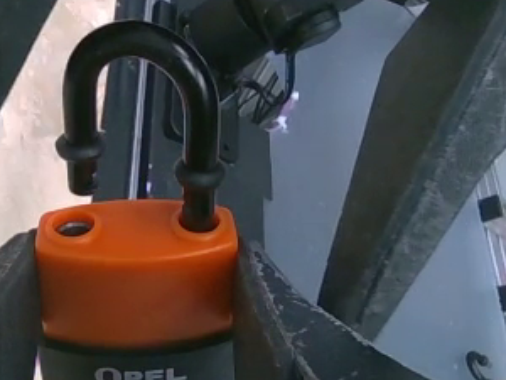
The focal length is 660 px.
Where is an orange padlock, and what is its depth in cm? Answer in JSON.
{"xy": [137, 272], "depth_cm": 13.0}
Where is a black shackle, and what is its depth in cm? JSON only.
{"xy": [122, 39], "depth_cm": 11.9}
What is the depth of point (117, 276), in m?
0.130
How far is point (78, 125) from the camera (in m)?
0.131
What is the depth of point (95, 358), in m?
0.136
